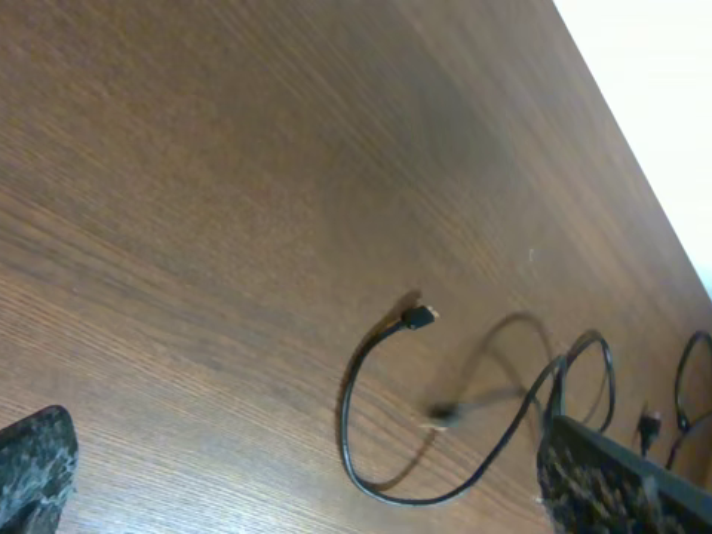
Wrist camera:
<question>Find the depth of the surface at (103,251). Round it.</question>
<answer>Close to 9 inches.</answer>
<question>Pick the nearer of the surface at (2,235) and the surface at (625,352).</question>
<answer>The surface at (2,235) is closer.</answer>
<question>Give the depth of the surface at (511,494) relative to the camera. Round it.</question>
<answer>The surface at (511,494) sits about 20 inches away.</answer>
<question>how much behind the surface at (545,263) is the surface at (586,384)
Round it.</question>
<answer>Roughly 3 inches farther from the camera.</answer>
<question>How far is the surface at (451,77) from where the picture was taken? Round it.</question>
<answer>The surface at (451,77) sits about 15 inches away.</answer>
